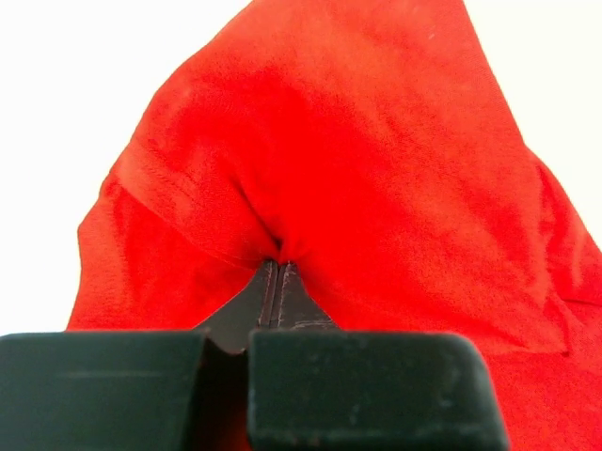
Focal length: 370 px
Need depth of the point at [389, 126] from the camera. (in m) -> Approximately 0.137 m.
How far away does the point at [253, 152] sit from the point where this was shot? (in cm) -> Depth: 13.8 cm.
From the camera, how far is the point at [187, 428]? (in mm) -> Roughly 37 mm.
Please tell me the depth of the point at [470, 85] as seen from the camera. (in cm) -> The depth is 13.8 cm.
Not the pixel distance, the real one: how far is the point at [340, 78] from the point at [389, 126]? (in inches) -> I get 1.0 in.
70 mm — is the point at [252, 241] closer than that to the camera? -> no
